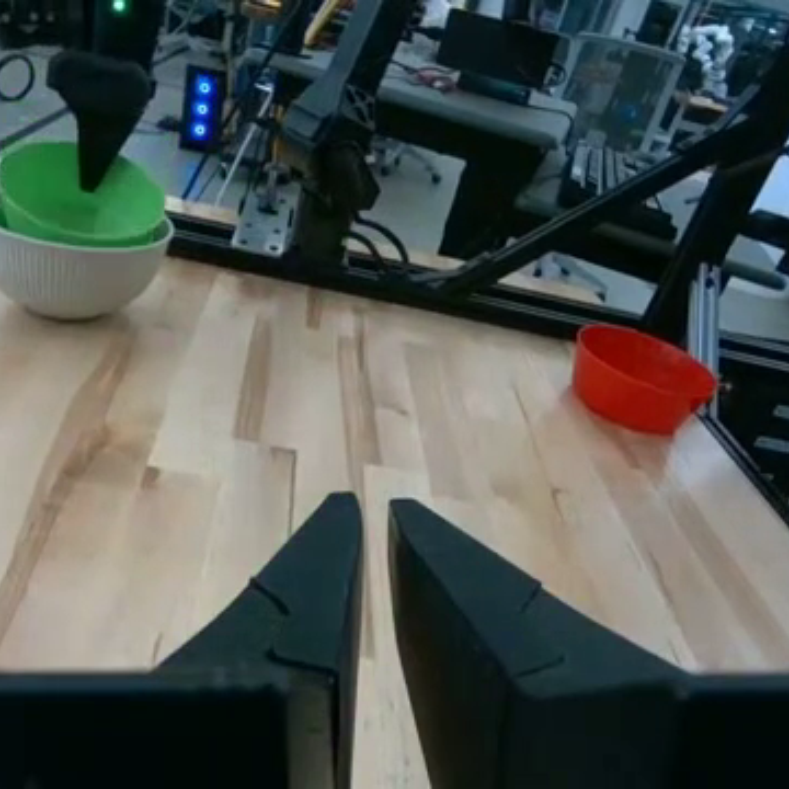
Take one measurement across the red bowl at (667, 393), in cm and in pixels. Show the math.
Actual size ≈ 10.5 cm
Edges: (576, 357), (700, 406)
Apparent size = √((700 - 576)² + (406 - 357)²) = 133 px
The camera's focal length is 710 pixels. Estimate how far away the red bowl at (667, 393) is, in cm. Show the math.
Depth = focal length · actual size / apparent size = 710 · 10.5 / 133 = 56.1 cm
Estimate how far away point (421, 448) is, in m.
0.491
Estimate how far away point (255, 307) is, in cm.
62.4
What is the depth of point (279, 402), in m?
0.504
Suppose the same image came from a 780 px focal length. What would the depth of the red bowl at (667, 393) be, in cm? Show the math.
Depth = focal length · actual size / apparent size = 780 · 10.5 / 133 = 61.6 cm
